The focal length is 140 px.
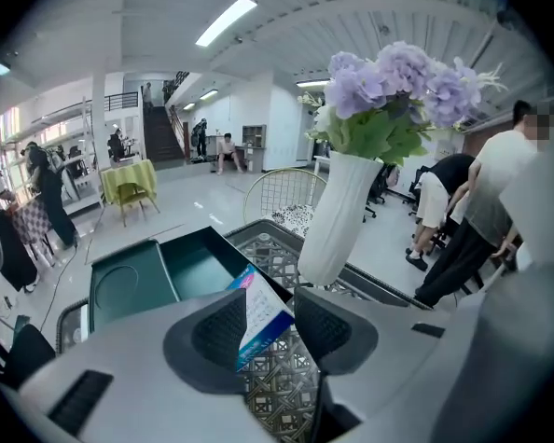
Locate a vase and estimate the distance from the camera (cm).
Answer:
(337,214), 18.8 cm

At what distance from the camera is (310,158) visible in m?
5.02

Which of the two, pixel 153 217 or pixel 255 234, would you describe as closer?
pixel 255 234

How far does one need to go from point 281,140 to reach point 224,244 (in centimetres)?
417.3

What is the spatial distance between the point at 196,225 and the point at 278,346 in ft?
5.29

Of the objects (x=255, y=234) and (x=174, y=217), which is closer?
(x=255, y=234)

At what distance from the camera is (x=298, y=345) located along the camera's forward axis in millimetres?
175

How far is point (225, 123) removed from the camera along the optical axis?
12.519 feet

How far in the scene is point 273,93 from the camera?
2.80 metres

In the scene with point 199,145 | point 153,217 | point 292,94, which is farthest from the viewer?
point 199,145

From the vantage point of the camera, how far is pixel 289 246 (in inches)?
14.51

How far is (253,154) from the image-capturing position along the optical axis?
342.9cm

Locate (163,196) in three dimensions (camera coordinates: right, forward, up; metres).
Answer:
(-1.991, 2.040, 0.442)

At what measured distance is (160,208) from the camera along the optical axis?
5.545 ft

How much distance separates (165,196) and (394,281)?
11.146 ft

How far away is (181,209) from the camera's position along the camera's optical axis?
1734 millimetres

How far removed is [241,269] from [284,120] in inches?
171.18

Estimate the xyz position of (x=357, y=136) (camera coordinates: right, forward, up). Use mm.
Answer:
(89, 129, 93)
